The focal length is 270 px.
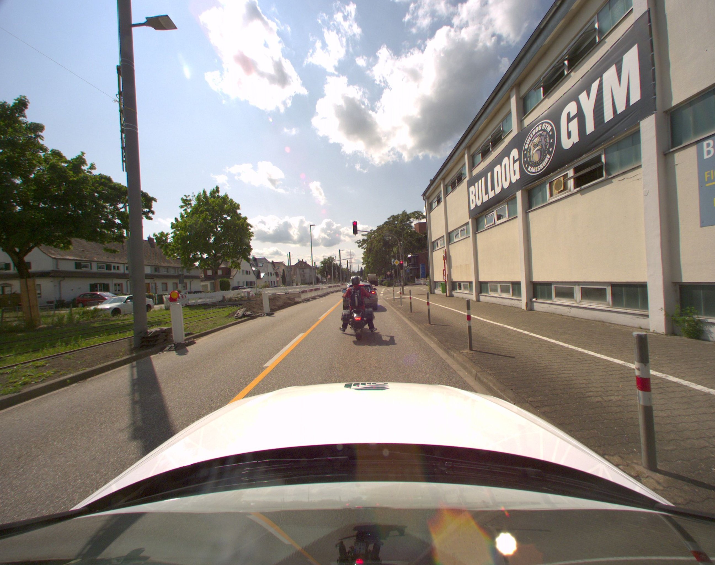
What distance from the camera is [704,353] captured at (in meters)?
4.01

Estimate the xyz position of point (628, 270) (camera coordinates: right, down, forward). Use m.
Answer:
(5.92, -0.23, 5.95)

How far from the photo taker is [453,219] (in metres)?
16.8

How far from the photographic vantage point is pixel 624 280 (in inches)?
238

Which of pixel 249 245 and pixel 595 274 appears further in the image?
pixel 249 245

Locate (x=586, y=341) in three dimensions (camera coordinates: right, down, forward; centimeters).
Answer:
(426, 114, 508)

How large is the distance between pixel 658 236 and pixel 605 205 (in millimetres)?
1530

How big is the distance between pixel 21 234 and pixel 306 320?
39.1ft

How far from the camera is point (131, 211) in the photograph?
7120mm

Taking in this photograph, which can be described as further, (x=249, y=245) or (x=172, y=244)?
(x=249, y=245)

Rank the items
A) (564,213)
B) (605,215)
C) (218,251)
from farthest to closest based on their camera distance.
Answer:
(218,251)
(564,213)
(605,215)

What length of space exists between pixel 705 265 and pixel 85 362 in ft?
40.6

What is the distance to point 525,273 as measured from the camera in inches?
374

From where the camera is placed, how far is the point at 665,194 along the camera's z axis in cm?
513

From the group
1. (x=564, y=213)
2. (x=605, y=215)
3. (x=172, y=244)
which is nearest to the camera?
(x=605, y=215)

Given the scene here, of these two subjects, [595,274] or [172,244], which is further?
[172,244]

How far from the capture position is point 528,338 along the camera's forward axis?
18.2ft

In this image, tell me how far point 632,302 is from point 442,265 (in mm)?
13815

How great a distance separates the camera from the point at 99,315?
16517mm

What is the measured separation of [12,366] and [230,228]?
2256 cm

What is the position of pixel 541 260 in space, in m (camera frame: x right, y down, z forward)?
(5.90, -0.68, 8.83)

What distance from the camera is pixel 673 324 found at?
5085mm

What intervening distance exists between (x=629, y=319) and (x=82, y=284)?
46.8 metres
